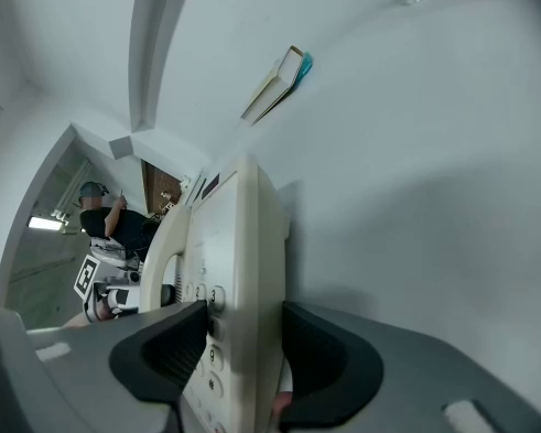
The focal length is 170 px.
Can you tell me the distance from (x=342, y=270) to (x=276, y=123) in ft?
1.109

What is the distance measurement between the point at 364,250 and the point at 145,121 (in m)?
1.840

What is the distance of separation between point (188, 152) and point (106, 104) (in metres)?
0.859

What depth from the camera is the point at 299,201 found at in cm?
17.6

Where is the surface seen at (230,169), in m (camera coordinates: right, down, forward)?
(-0.026, -0.032, 0.109)

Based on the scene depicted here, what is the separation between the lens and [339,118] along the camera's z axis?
182mm

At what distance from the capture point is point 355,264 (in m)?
0.102

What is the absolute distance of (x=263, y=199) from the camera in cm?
10.3

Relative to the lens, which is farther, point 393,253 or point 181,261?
point 181,261

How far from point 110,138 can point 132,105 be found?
0.416 m

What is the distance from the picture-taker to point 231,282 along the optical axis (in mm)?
83

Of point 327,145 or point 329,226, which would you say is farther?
point 327,145

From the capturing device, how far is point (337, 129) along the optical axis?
0.177 m

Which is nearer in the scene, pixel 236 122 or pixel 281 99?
pixel 281 99

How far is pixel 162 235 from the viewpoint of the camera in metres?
0.126

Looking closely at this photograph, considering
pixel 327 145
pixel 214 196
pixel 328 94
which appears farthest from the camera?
pixel 328 94

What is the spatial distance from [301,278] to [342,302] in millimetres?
39

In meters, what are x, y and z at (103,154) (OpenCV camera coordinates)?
(-2.590, -1.029, 1.776)

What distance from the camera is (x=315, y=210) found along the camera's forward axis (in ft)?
0.498

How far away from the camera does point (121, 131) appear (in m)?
1.046

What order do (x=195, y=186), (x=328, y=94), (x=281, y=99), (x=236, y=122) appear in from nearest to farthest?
1. (x=328, y=94)
2. (x=281, y=99)
3. (x=236, y=122)
4. (x=195, y=186)

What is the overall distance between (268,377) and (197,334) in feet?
0.167

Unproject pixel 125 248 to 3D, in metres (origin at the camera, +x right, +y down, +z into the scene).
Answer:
(-1.214, 0.266, 1.074)
